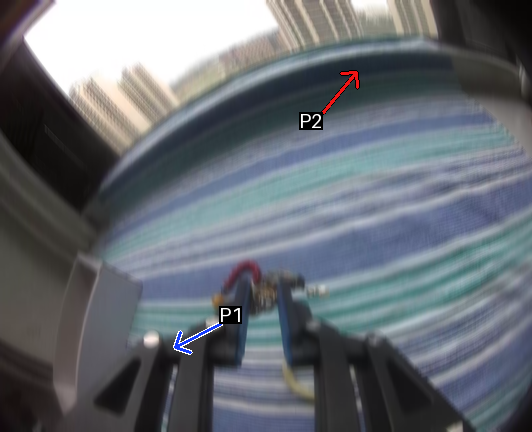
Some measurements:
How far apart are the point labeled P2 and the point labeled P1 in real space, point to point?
~515 millimetres
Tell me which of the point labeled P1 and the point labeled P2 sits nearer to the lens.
The point labeled P1
